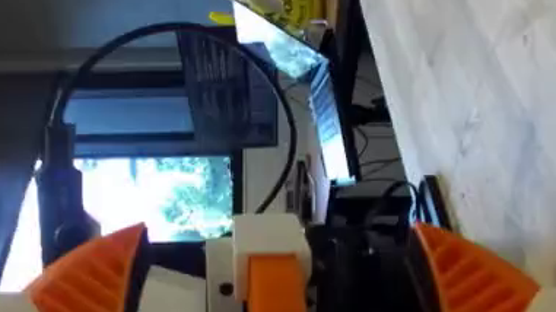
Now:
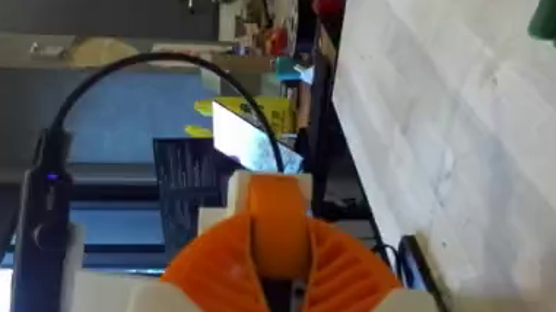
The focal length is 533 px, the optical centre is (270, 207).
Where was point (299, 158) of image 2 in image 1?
[326, 60]
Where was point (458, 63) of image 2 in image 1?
[489, 5]
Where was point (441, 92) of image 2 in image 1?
[469, 32]
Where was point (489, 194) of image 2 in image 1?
[509, 158]
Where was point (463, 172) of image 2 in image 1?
[485, 127]
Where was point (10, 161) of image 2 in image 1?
[34, 47]
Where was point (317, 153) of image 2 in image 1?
[345, 49]
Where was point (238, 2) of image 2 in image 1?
out of view
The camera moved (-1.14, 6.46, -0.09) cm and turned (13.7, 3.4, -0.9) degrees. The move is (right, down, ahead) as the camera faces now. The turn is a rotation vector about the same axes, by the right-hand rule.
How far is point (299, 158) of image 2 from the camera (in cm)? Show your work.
Match in image 1: (326, 60)
Lens distortion: small
Without the rotation = (326, 60) rotated by (-13.7, -3.4, 0.9) degrees = (294, 192)
Shift in y = 192 - 158 = 34 px
Pixels from centre = 192 - 207 = -15 px
Depth = (focal length × move down - pixels from centre × move ahead) / shift = (533 × 6.46 - (-15) × (-0.09)) / 34 = (3443.18 - 1.35) / 34 = 3441.83 / 34 = 101.2 cm
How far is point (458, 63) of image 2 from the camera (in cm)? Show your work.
Match in image 1: (489, 5)
Lens distortion: small
Without the rotation = (489, 5) rotated by (-13.7, -3.4, 0.9) degrees = (444, 147)
Shift in y = 147 - 63 = 84 px
Pixels from centre = 147 - 207 = -60 px
Depth = (focal length × move down - pixels from centre × move ahead) / shift = (533 × 6.46 - (-60) × (-0.09)) / 84 = (3443.18 - 5.4) / 84 = 3437.78 / 84 = 40.9 cm
